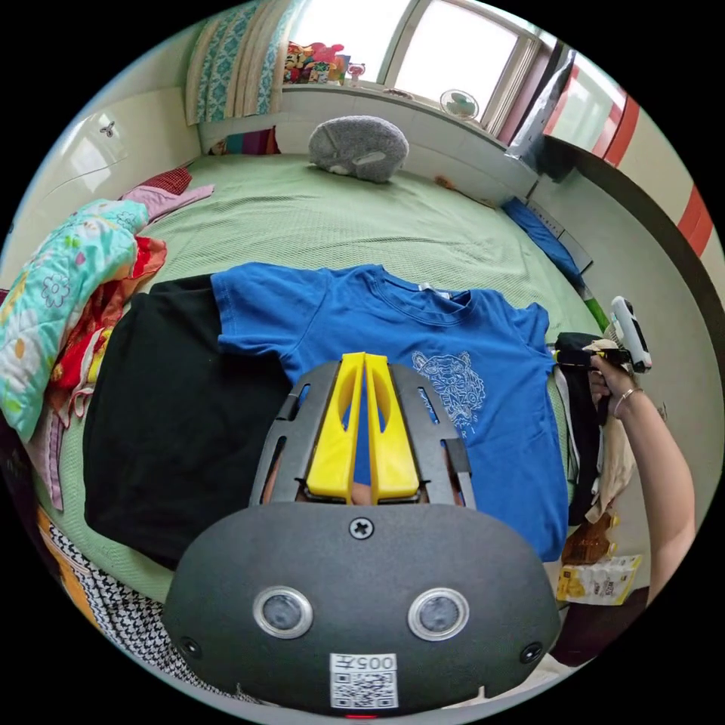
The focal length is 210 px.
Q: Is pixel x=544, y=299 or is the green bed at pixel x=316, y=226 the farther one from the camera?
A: Pixel x=544, y=299
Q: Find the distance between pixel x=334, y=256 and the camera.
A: 457mm
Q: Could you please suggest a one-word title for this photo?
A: Clothes
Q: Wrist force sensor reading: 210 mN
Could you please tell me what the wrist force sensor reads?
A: 210 mN
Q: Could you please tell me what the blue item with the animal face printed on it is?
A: A short-sleeved T-shirt
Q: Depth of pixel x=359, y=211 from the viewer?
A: 625mm
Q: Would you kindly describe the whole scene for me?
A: A gripper with yellow jaws is held over a bed with a pale green cover, where a blue garment and a black one are laid out. Colourful fabrics are piled on the left, and a hand holds another device on the right. Behind the bed are a fluffy grey object and a bright window with a patterned curtain.
